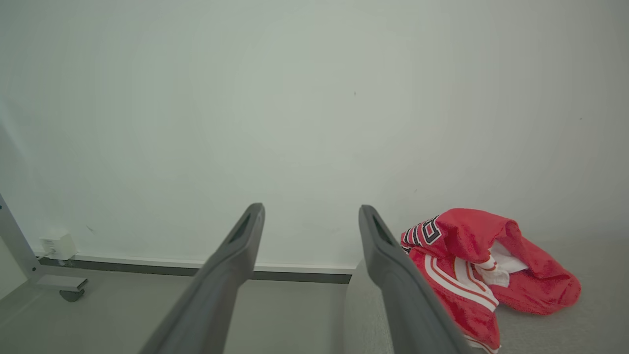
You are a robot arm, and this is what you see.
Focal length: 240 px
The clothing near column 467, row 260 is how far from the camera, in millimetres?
306 millimetres

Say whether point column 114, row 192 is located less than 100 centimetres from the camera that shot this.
yes

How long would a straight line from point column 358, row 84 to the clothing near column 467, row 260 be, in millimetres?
433 millimetres

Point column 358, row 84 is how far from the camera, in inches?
21.8 inches

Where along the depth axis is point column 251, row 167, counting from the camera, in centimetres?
66.2 centimetres

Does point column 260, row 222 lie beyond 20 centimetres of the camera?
no

